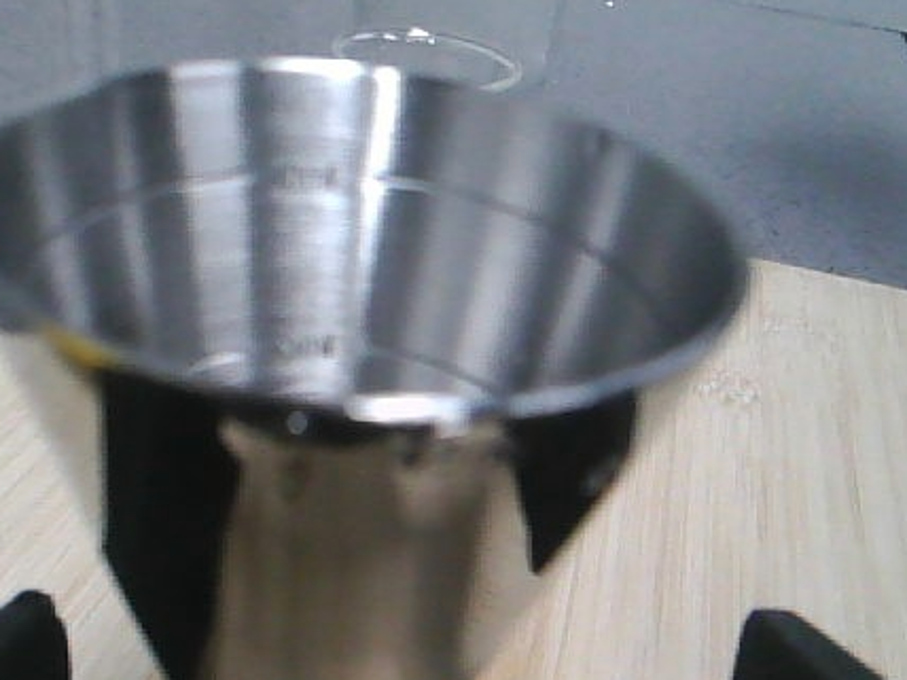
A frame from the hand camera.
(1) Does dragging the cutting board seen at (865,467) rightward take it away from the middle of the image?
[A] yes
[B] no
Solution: [A]
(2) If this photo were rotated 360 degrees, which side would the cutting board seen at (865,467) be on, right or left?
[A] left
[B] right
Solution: [B]
